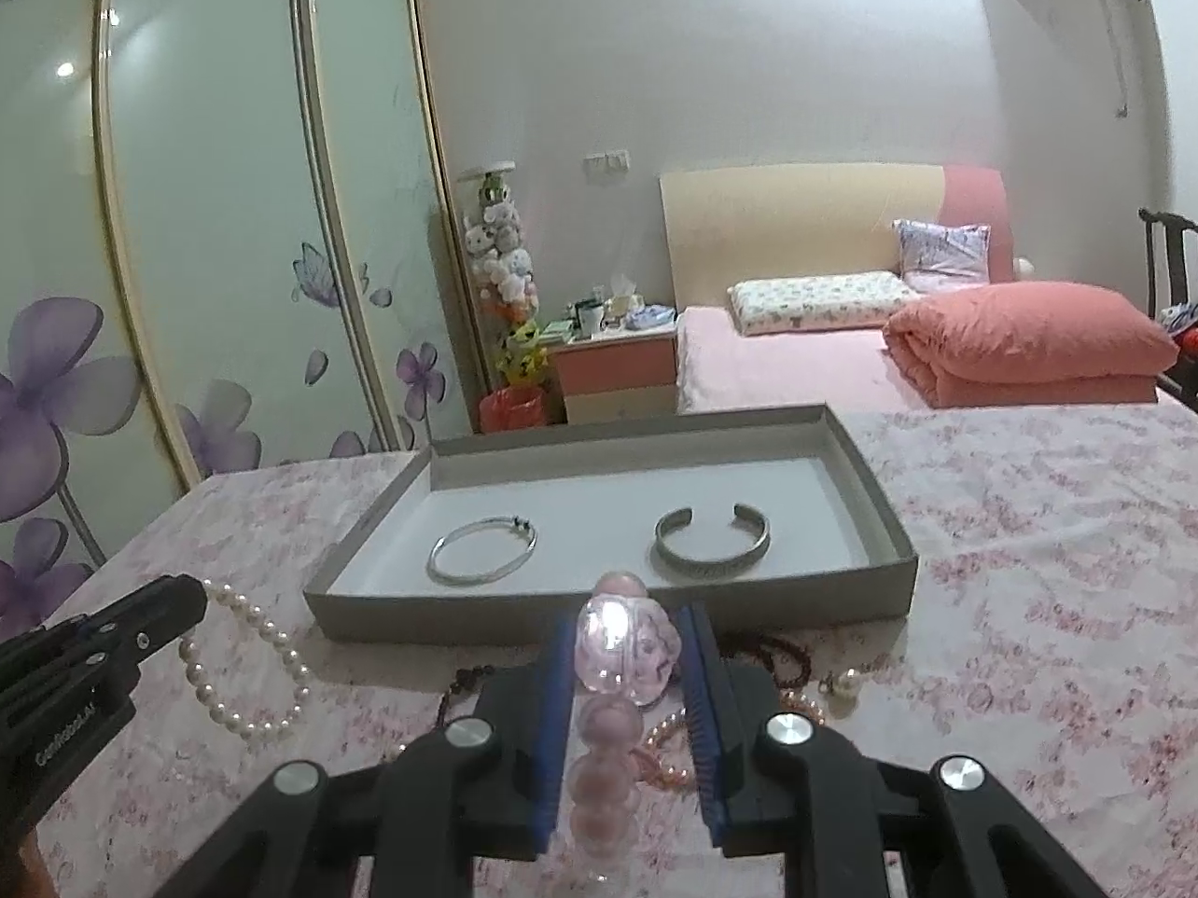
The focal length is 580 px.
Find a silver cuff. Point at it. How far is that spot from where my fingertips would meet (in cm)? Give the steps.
Where the fingertips would meet: at (632, 641), depth ≈ 12.9 cm
Silver cuff: at (514, 525), depth ≈ 39.0 cm
Forward = object depth - fingertip depth = 39.0 - 12.9 = 26.1 cm
Right of the fingertips ≈ -7.9 cm
Down from the fingertips ≈ -0.8 cm
Distance = √(forward² + right² + down²) = √(26.1² + (-7.9)² + (-0.8)²) = 27.3 cm
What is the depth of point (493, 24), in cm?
177.7
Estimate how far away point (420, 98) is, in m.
1.855
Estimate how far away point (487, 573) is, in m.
0.335
